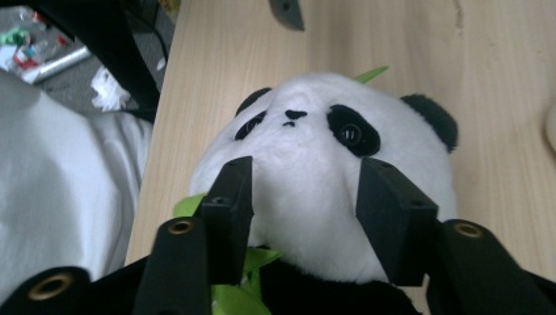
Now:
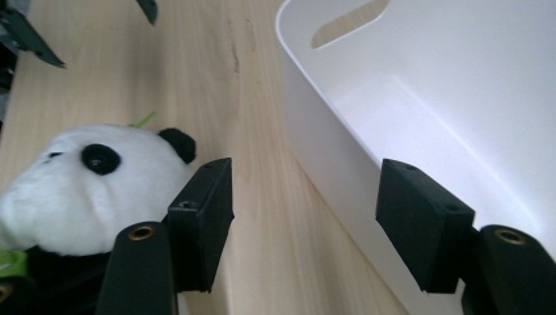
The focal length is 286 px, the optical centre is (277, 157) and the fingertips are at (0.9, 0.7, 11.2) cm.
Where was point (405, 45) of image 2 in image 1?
out of view
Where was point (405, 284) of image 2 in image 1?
out of view
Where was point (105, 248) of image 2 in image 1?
[361, 277]
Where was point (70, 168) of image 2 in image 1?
[325, 141]
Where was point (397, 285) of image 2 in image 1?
out of view
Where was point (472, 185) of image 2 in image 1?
out of view
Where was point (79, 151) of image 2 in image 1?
[325, 113]
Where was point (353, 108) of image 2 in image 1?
out of view
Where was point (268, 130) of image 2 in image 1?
[507, 117]
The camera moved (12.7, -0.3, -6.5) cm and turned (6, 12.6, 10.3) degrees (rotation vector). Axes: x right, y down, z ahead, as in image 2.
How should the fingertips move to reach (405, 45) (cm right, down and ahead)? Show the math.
Same point in image 1: out of view, so can't triangulate
Depth by eye ≈ 29.0 cm
Right of the camera ≈ 13.1 cm
Down from the camera ≈ -11.5 cm
From the fingertips = (right, down, depth) − fingertips = (13.1, -11.5, 29.0) − (0.9, 0.7, 11.2) = (12.2, -12.2, 17.8) cm
If I closed now, would that point be between the fingertips? no
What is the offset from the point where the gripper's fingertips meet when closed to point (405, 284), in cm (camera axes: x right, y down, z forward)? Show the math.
Same point in image 1: out of view, so can't triangulate
Depth by eye ≈ 19.9 cm
Right of the camera = (x − centre x) × depth / focal length = (405 − 277) × 19.9 / 286 = 8.9 cm
Down from the camera = (y − centre y) × depth / focal length = (284 − 157) × 19.9 / 286 = 8.8 cm
From the fingertips = (right, down, depth) − fingertips = (8.9, 8.8, 19.9) − (0.9, 0.7, 11.2) = (8.0, 8.1, 8.7) cm
If I closed now, would that point be between the fingertips? no
